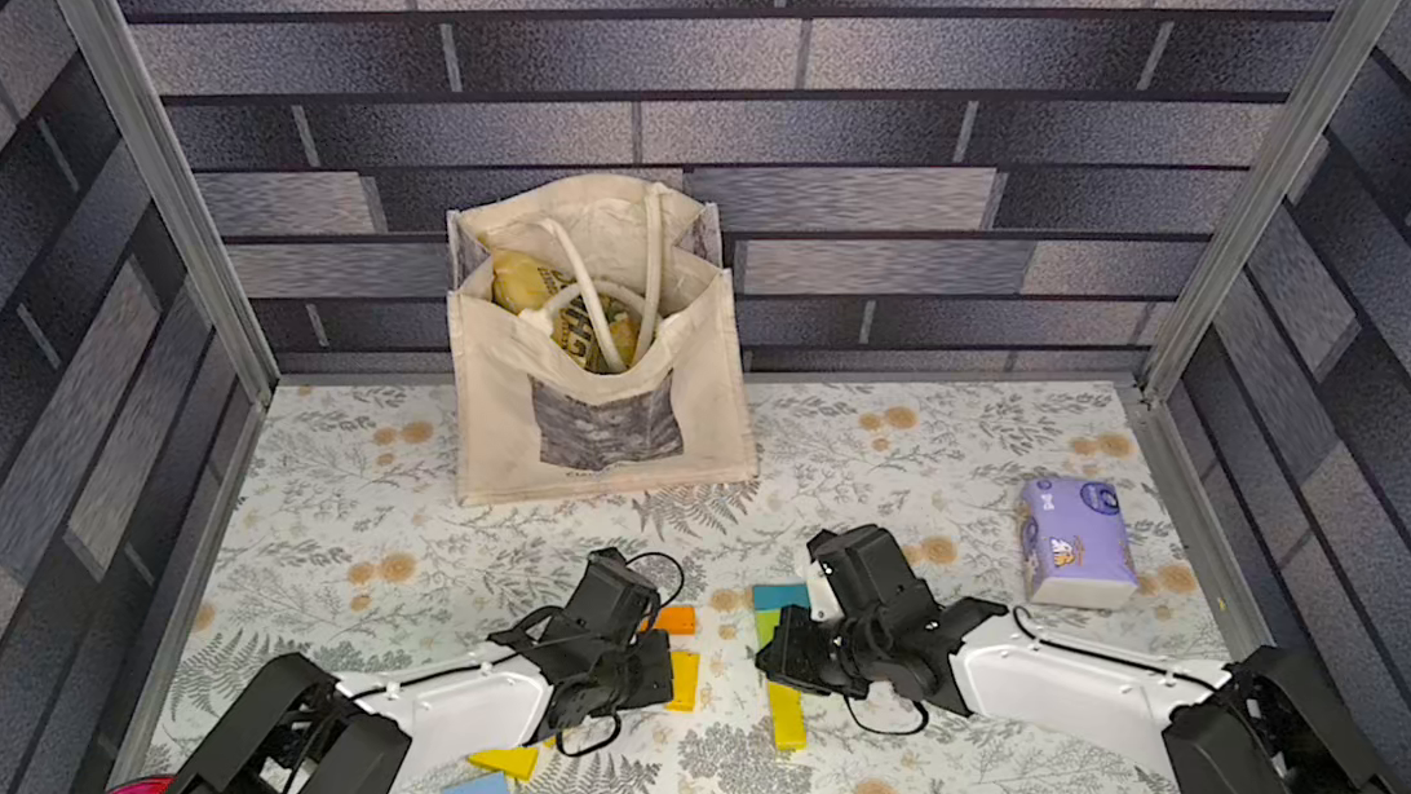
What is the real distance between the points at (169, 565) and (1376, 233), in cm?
129.7
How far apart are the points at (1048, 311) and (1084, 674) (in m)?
0.76
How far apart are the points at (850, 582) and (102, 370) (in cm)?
75.1
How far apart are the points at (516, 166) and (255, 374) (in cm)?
47.5
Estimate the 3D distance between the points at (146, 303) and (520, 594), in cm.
51.1
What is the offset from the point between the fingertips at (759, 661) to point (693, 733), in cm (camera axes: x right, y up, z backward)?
-6.4, -7.4, -1.0
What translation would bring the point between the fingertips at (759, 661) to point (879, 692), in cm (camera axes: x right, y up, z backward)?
12.7, -4.0, -4.1
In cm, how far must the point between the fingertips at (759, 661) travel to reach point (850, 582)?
20.5
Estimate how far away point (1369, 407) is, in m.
0.90
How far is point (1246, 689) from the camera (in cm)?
50.8
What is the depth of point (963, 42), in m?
0.94
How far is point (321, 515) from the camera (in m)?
1.10
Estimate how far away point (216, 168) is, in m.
1.03
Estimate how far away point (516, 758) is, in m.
0.91
